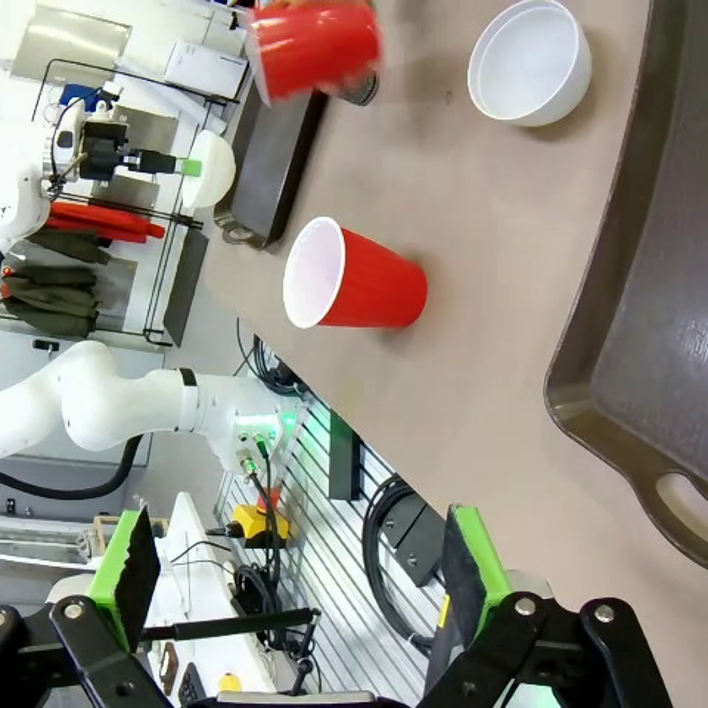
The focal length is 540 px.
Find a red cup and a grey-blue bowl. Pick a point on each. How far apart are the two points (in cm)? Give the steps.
Red cup: pixel (354, 276), depth ≈ 42.4 cm
Grey-blue bowl: pixel (528, 62), depth ≈ 37.1 cm
Gap in the image plane ≈ 23.7 cm
Depth gap = 42.4 − 37.1 = 5.3 cm
Distance = √(gap in the image plane² + depth gap²) = √(23.7² + 5.3²) = 24.3 cm
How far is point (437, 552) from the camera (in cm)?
59.9
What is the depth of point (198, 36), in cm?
324.6
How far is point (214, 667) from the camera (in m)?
0.924
